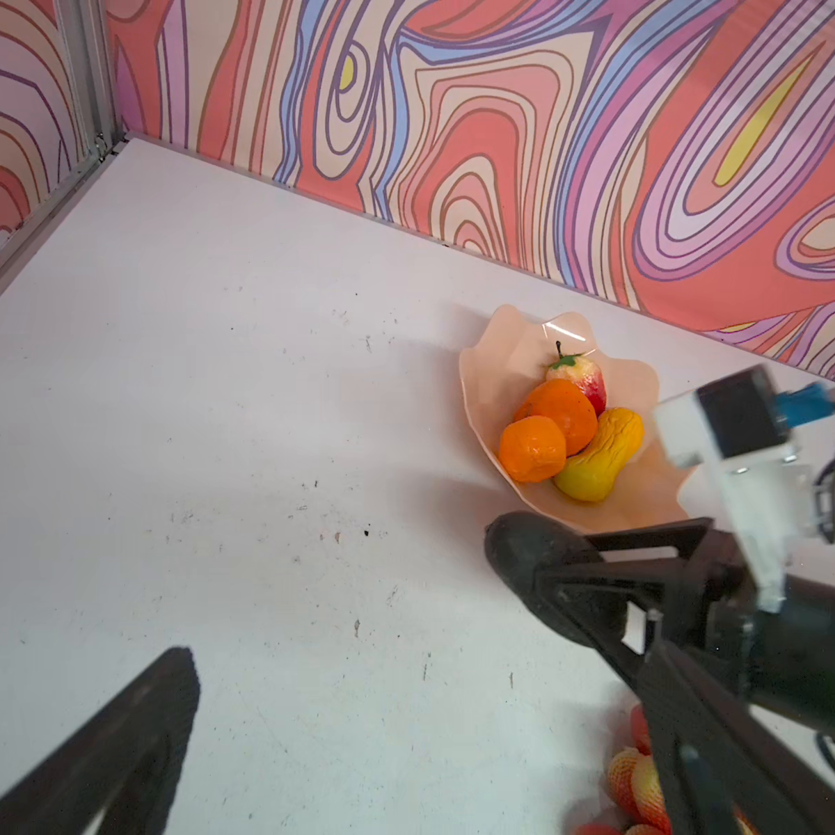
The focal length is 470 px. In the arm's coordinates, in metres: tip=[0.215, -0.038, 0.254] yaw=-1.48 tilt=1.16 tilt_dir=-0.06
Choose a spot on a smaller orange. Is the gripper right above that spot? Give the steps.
Smaller orange: pixel (532, 447)
Spot straight below the gripper: (266, 766)
Offset right in the picture ≈ 0.175 m
Offset up in the picture ≈ 0.204 m
Picture right, in the arm's axes = (cos(yaw), sin(yaw)) = (cos(-1.48), sin(-1.48)) = (0.091, -0.996)
Picture up, in the arm's axes = (-sin(yaw), cos(yaw)) = (0.996, 0.091)
Move = offset right * picture right + offset up * picture up = 0.175 * (0.091, -0.996) + 0.204 * (0.996, 0.091) = (0.219, -0.156) m
Goal = tip + move = (0.215, -0.038) + (0.219, -0.156) = (0.434, -0.194) m
Distance to move = sqrt(0.219^2 + (-0.156)^2) = 0.269 m
Lined up (within 0.02 m)? 0.269 >= 0.02, so no
